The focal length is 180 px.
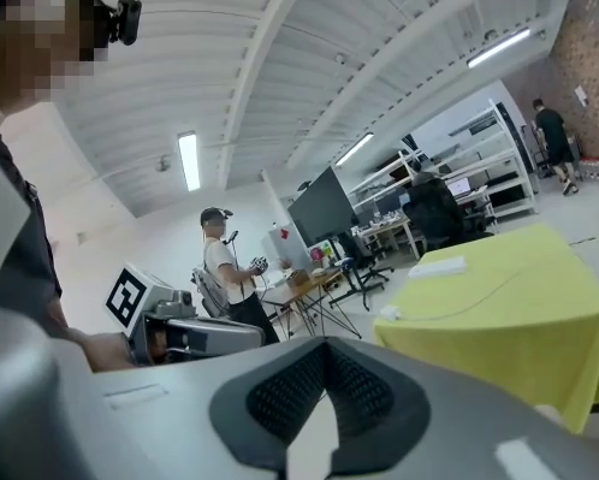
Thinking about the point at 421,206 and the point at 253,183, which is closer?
the point at 421,206

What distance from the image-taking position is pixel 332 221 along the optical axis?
7.016 ft

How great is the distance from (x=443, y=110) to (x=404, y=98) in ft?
2.977

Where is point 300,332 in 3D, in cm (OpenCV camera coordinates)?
(-1.8, 121.9, 224.1)

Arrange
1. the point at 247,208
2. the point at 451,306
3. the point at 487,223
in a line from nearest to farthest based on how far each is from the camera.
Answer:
the point at 451,306 < the point at 487,223 < the point at 247,208

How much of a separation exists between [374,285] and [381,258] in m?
1.669

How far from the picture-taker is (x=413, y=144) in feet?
16.759

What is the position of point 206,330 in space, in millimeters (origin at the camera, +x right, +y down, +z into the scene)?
(-98, 91, 169)

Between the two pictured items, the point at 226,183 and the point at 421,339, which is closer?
the point at 421,339

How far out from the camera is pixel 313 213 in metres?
2.380

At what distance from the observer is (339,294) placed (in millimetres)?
3008

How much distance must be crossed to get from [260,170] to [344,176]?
90.61 inches

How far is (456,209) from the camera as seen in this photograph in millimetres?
1484

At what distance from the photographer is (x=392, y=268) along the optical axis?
2.764m

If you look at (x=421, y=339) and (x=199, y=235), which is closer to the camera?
(x=421, y=339)

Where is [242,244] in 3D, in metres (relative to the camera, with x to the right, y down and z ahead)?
(-1.058, 0.084, 3.358)

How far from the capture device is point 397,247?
12.348 ft

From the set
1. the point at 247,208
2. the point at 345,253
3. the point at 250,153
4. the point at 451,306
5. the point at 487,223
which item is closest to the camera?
the point at 451,306

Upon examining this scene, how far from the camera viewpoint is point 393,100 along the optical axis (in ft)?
8.939

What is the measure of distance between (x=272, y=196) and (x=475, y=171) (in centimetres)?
380.3

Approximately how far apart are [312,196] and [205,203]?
2.225 metres

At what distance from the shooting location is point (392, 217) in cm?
325.7

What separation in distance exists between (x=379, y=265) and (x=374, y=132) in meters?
2.990
